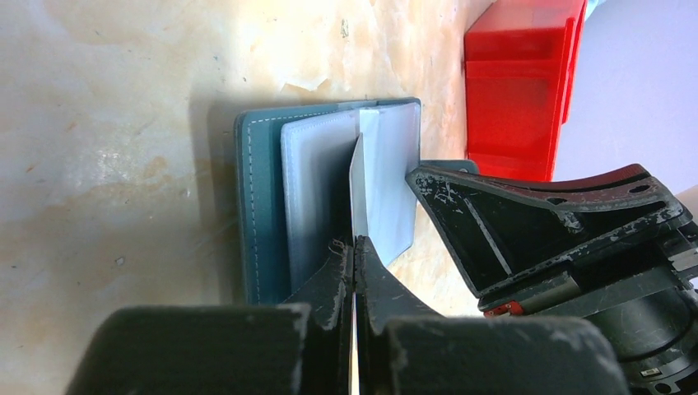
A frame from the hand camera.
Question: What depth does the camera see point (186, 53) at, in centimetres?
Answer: 9.8 cm

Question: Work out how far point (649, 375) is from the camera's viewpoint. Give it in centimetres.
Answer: 16.7 cm

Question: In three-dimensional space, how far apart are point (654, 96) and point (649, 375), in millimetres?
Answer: 675 mm

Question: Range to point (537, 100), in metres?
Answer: 0.287 m

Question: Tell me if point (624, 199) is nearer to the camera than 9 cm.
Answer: no

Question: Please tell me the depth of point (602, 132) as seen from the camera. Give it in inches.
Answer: 26.7 in

